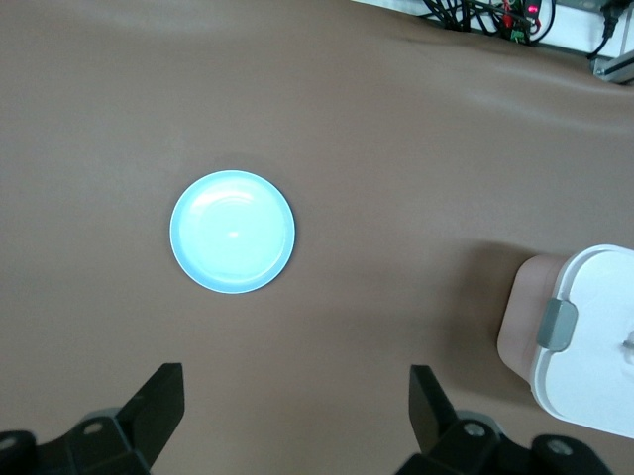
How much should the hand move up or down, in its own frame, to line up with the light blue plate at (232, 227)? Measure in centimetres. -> 4.7 cm up.
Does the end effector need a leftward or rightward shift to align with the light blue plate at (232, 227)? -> Left.
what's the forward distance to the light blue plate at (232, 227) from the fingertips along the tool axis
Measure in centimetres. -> Approx. 42.7 cm.
